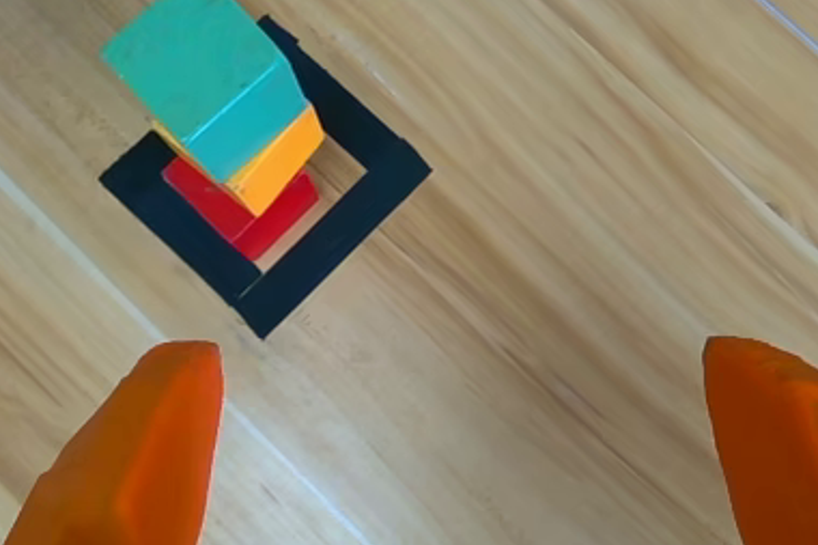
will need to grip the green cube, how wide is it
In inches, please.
Approx. 2.1 inches.

